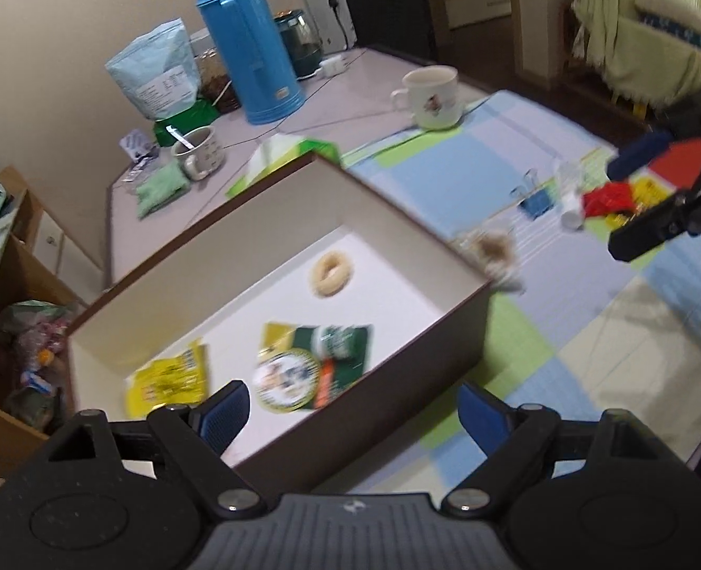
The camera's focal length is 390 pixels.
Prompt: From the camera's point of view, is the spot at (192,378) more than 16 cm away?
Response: Yes

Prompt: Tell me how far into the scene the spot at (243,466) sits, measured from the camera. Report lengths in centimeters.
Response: 21.7 cm

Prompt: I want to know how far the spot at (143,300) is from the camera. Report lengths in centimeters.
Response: 38.0 cm

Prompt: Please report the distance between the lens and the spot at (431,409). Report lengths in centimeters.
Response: 32.2 cm

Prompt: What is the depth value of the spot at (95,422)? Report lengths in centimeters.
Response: 7.9 cm

